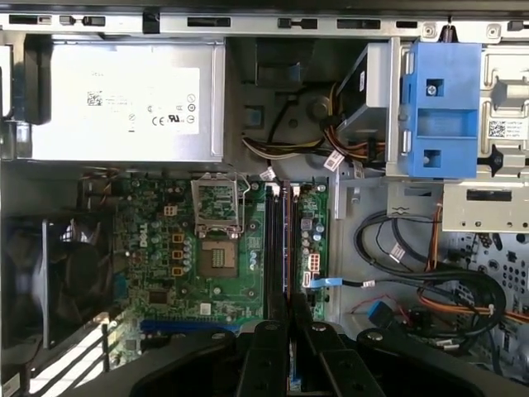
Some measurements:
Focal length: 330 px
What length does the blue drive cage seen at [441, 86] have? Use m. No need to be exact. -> 0.08 metres.
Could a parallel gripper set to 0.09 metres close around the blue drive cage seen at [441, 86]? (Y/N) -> Y.
